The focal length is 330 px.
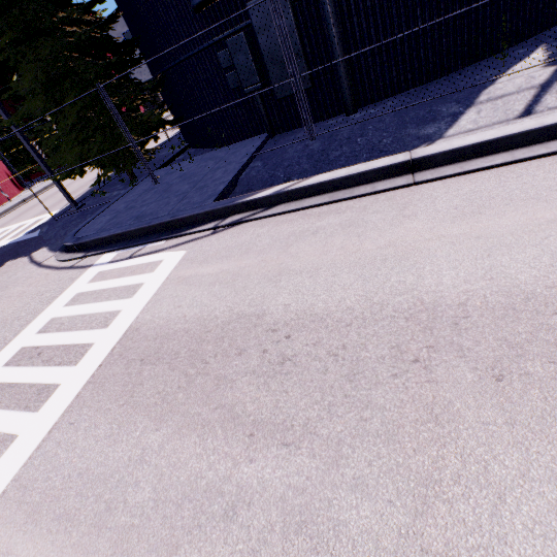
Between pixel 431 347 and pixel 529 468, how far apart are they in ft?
3.42

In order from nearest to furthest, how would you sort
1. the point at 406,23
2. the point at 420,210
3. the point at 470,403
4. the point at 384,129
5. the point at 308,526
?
the point at 308,526
the point at 470,403
the point at 420,210
the point at 384,129
the point at 406,23

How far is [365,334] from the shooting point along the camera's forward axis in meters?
3.21

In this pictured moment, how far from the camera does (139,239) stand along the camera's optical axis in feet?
24.9

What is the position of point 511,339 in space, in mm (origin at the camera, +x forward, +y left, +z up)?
(2661, -1846, -491)

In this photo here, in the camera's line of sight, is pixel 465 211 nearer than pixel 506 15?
Yes

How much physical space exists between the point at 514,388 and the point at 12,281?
11126mm

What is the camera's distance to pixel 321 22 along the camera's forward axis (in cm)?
857

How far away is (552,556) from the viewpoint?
1677 millimetres

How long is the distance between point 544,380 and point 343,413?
1417mm

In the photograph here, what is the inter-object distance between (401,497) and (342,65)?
9565 millimetres

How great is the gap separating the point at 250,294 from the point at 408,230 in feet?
7.31

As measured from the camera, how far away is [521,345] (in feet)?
8.53

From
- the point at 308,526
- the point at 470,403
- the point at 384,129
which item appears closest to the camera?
the point at 308,526

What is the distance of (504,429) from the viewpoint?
218 cm

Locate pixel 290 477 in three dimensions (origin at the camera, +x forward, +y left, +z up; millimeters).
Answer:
(2403, -84, -1460)

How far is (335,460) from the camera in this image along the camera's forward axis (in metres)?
2.39

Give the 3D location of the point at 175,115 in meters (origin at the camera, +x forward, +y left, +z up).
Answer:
(13.96, 4.35, 6.89)

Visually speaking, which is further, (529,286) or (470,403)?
(529,286)

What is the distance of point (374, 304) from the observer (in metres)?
3.48

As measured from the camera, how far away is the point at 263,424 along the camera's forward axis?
2817 millimetres

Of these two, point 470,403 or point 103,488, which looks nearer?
point 470,403

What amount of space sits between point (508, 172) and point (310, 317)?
11.2 feet
